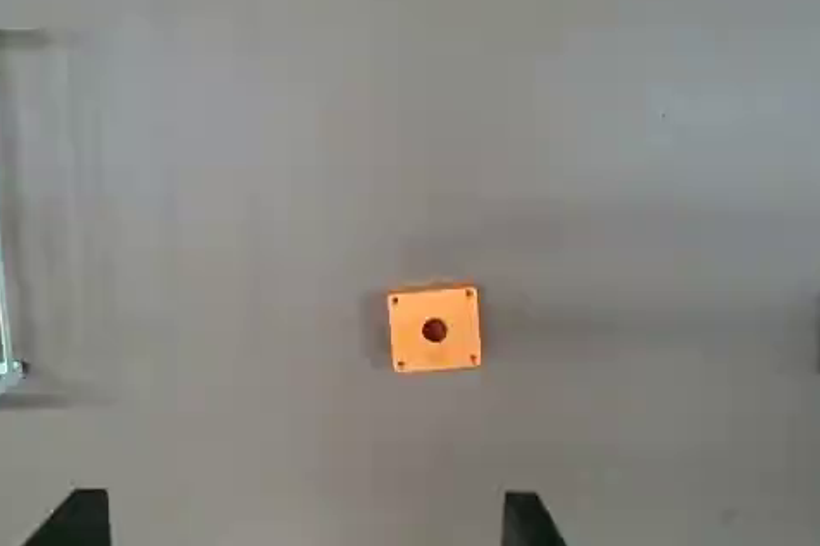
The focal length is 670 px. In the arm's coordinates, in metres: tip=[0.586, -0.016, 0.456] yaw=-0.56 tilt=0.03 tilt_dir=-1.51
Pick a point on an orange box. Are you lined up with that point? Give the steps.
Orange box: at (436, 319)
Spot straight below the gripper: (337, 265)
Gap right in the image ≈ 0.088 m
Gap up in the image ≈ -0.045 m
Image right, in the arm's axes = (cos(yaw), sin(yaw)) = (cos(-0.56), sin(-0.56)) = (0.847, -0.531)
Image up, in the arm's axes = (-sin(yaw), cos(yaw)) = (0.531, 0.847)
Move = gap right × image right + gap up × image up = 0.088 × (0.847, -0.531) + (-0.045) × (0.531, 0.847) = (0.051, -0.085) m
Target = tip + move = (0.586, -0.016) + (0.051, -0.085) = (0.637, -0.101) m
Distance to move = √(0.051² + (-0.085)²) = 0.099 m
Lined up (within 0.02 m)? 0.099 ≥ 0.02, so no
